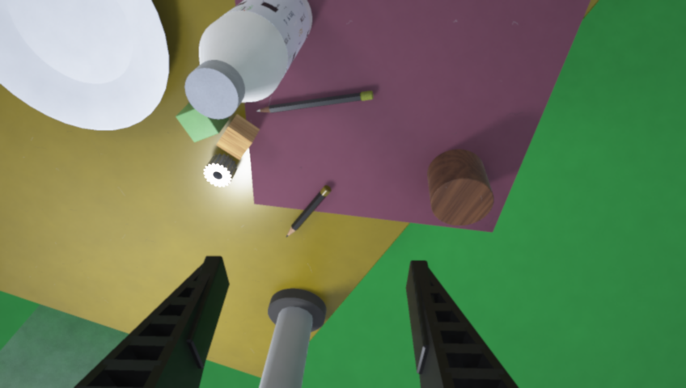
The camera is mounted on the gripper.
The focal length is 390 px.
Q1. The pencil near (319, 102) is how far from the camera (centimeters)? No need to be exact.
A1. 39

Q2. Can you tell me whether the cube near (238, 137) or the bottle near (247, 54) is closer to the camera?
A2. bottle

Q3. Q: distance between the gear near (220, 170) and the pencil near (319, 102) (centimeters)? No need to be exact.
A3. 14

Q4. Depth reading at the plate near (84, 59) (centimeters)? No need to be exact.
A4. 39

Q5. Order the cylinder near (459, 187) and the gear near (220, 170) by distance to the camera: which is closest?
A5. cylinder

